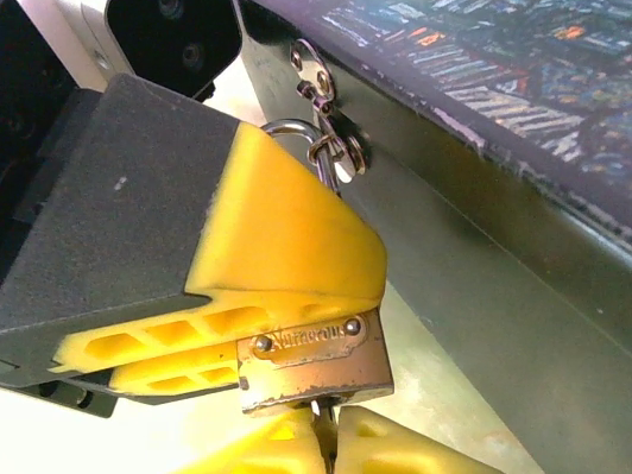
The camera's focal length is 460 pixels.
<question>Which is further off, the surface at (44, 245) or the surface at (39, 462)?</question>
<answer>The surface at (39, 462) is more distant.</answer>
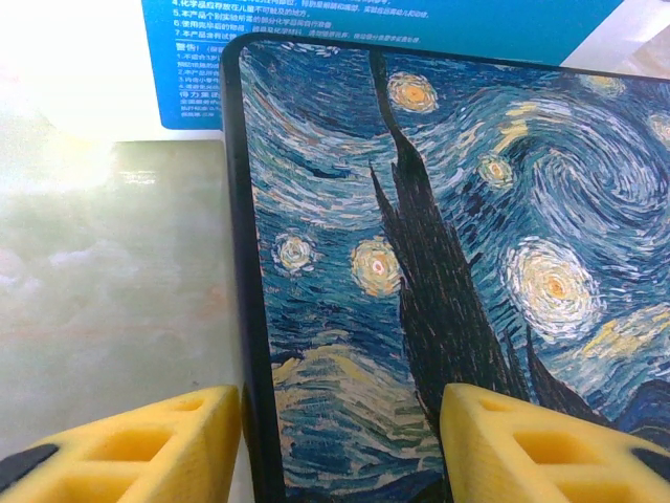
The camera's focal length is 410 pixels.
<question>Which is further off, the surface at (564, 149) or the surface at (405, 428)?</question>
<answer>The surface at (564, 149) is more distant.</answer>
